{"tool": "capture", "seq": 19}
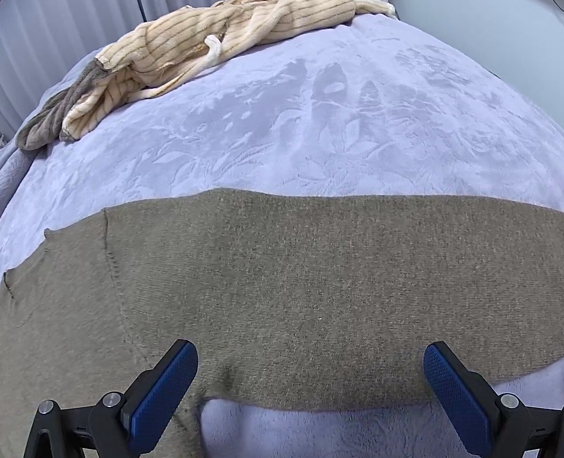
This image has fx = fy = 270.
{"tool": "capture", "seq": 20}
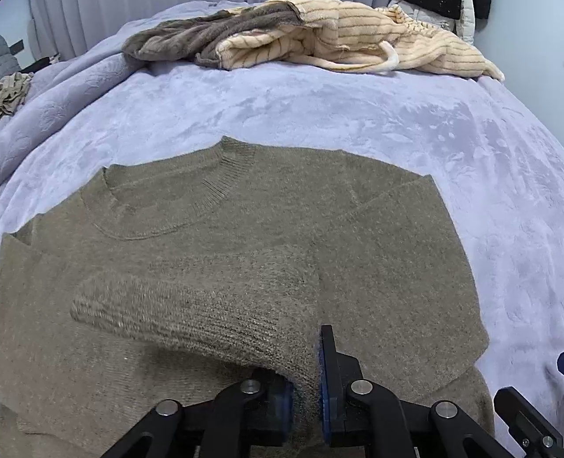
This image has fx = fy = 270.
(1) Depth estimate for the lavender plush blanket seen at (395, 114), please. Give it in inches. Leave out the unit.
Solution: 11.3
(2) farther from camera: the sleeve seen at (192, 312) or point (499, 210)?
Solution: point (499, 210)
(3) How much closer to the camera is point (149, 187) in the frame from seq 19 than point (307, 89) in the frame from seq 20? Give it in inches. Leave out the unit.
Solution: 2.3
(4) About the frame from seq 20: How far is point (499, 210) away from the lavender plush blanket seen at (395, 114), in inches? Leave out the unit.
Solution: 6.4
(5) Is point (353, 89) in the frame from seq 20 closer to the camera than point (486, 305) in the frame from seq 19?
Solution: no
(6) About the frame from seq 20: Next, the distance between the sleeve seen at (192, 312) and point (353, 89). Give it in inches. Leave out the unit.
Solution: 12.6
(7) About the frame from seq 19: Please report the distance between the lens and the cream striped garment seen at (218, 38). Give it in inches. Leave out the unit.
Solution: 14.7
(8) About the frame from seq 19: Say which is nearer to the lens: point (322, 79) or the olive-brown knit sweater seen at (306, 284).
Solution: olive-brown knit sweater seen at (306, 284)
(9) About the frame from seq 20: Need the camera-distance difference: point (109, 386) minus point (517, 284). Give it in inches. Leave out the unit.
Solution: -1.7
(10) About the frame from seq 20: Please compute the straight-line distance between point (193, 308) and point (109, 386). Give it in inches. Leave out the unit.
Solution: 4.2
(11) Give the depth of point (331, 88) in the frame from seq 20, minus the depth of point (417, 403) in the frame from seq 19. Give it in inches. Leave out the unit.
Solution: 7.6
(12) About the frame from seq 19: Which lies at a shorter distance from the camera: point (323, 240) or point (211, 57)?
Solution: point (323, 240)
